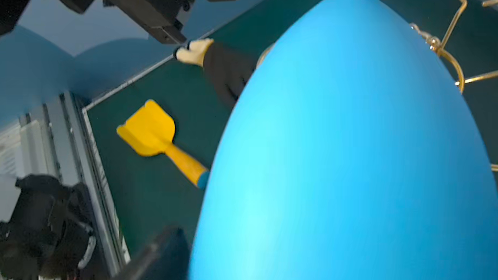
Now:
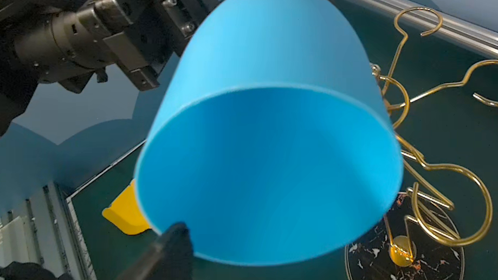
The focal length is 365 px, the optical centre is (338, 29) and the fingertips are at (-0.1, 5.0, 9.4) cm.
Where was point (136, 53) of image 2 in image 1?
[155, 12]
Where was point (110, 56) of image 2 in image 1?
[120, 6]
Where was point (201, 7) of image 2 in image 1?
out of view
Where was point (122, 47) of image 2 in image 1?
[136, 4]
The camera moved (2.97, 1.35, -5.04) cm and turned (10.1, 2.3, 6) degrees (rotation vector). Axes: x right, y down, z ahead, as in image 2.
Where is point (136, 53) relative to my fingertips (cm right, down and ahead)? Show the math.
Match in image 1: (155, 12)
Lens distortion: small, but non-square pixels can throw off triangulation
Estimated depth ≈ 23.7 cm
Right of the camera = (x - centre x) × depth / focal length = (136 - 338) × 23.7 / 365 = -13.1 cm
Down from the camera = (y - centre y) × depth / focal length = (53 - 29) × 23.7 / 365 = 1.6 cm
Offset = (right, down, depth) - fingertips = (-13.1, 1.6, 23.7) - (-0.1, 5.0, 9.4) = (-13.0, -3.4, 14.3) cm
Between the fingers? no
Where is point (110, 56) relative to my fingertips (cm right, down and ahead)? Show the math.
Match in image 1: (120, 6)
Lens distortion: small, but non-square pixels can throw off triangulation
Estimated depth ≈ 24.8 cm
Right of the camera = (x - centre x) × depth / focal length = (110 - 338) × 24.8 / 365 = -15.5 cm
Down from the camera = (y - centre y) × depth / focal length = (56 - 29) × 24.8 / 365 = 1.8 cm
Offset = (right, down, depth) - fingertips = (-15.5, 1.8, 24.8) - (-0.1, 5.0, 9.4) = (-15.4, -3.2, 15.4) cm
Between the fingers? no
